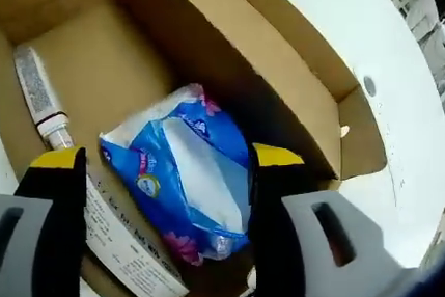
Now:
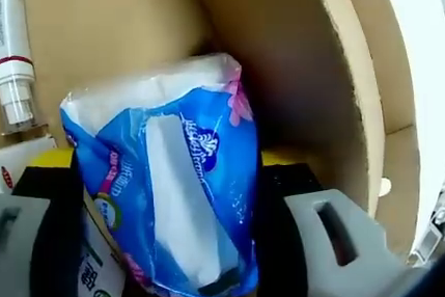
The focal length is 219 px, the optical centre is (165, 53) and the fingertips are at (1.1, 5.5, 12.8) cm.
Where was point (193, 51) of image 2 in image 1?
[170, 90]
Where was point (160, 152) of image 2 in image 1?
[173, 134]
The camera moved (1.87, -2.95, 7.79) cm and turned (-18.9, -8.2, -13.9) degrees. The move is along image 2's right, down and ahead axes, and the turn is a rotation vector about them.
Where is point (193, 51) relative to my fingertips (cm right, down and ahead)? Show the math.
Match in image 1: (170, 90)
Lens distortion: small
Corrected for the turn = (170, 90) rotated by (18.9, 8.2, 13.9) degrees = (201, 22)
Disparity in y = 22 − 51 = -29 px
Pixels from centre = 22 − 53 = -31 px
Depth = (focal length × move down − pixels from centre × move ahead) / disparity = (219 × (-2.95) − (-31) × 7.79) / (-29) = (-646.05 − (-241.49)) / (-29) = -404.56 / (-29) = 14.0 cm
Right of the camera = (x − centre x) × depth / focal length = (193 − 165) × 14.0 / 219 = 1.8 cm
Down from the camera = (y − centre y) × depth / focal length = (51 − 53) × 14.0 / 219 = -0.1 cm
From the fingertips = (right, down, depth) − fingertips = (1.8, -0.1, 14.0) − (1.1, 5.5, 12.8) = (0.7, -5.6, 1.2) cm
Would closing now pinch that exact spot? no
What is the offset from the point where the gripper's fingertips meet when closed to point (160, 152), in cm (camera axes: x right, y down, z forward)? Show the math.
Match in image 1: (173, 134)
Lens distortion: small
Corrected for the turn = (173, 134) rotated by (18.9, 8.2, 13.9) degrees = (193, 63)
Disparity in y = 63 − 152 = -89 px
Pixels from centre = 63 − 53 = 10 px
Depth = (focal length × move down − pixels from centre × move ahead) / disparity = (219 × (-2.95) − 10 × 7.79) / (-89) = (-646.05 − 77.9) / (-89) = -723.95 / (-89) = 8.1 cm
Right of the camera ≈ -0.2 cm
Down from the camera ≈ 3.9 cm
From the fingertips = (right, down, depth) − fingertips = (-0.2, 3.9, 8.1) − (1.1, 5.5, 12.8) = (-1.3, -1.6, -4.7) cm
Would closing now pinch that exact spot? maybe
